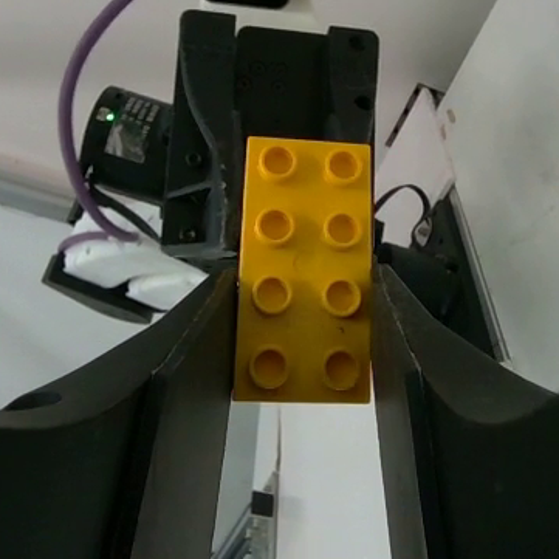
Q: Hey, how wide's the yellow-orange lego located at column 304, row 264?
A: Something like 1.2in.
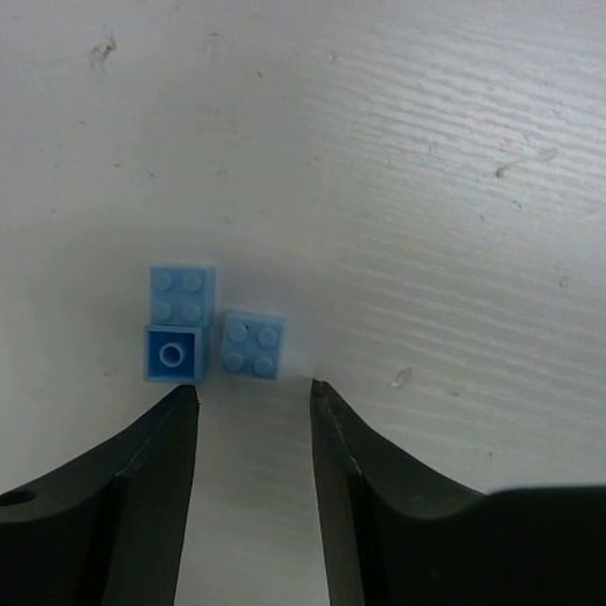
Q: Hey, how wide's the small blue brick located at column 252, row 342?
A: Something like 0.6in.
